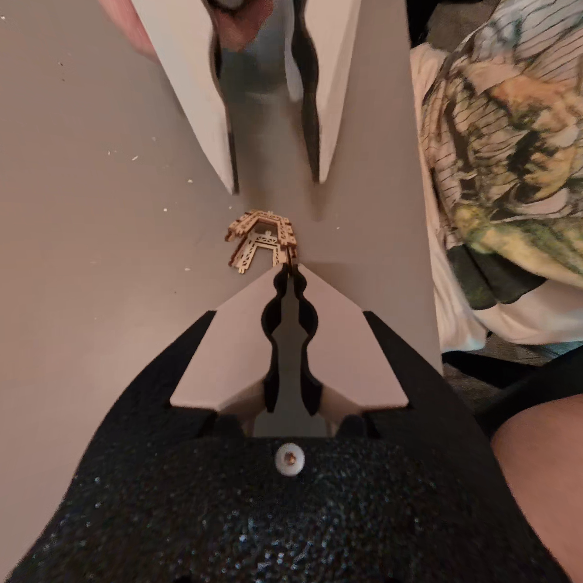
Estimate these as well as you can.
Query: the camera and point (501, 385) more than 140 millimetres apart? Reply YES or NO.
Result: YES.
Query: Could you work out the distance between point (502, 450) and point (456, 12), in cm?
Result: 206.6
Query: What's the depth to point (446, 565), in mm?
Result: 38
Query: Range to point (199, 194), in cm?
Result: 15.5
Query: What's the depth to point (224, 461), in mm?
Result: 49
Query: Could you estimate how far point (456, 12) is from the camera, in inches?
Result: 50.8
